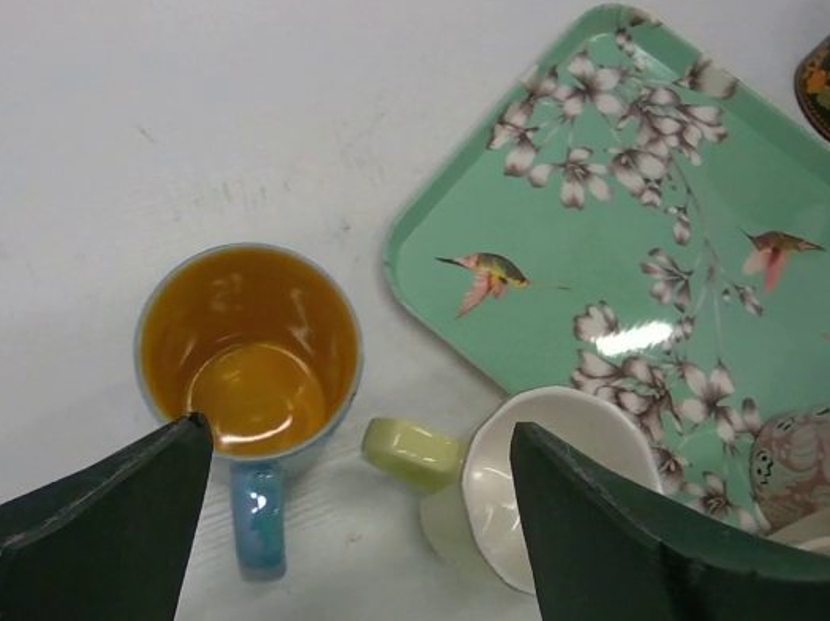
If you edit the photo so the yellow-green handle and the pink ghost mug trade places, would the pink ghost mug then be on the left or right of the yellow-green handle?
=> left
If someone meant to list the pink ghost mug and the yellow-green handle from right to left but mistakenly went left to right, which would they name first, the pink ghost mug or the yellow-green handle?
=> the yellow-green handle
